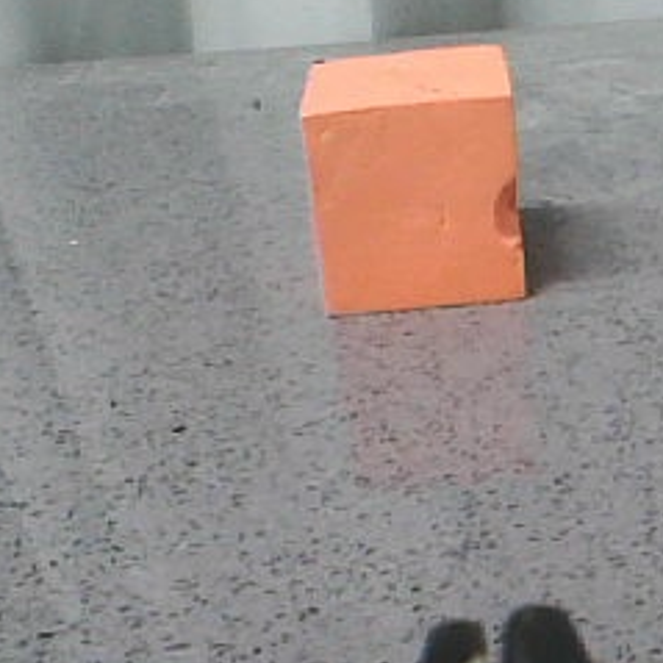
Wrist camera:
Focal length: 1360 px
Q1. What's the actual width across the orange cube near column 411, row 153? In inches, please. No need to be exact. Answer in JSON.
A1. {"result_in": 2}

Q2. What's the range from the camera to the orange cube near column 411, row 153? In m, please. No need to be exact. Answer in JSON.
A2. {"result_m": 0.38}

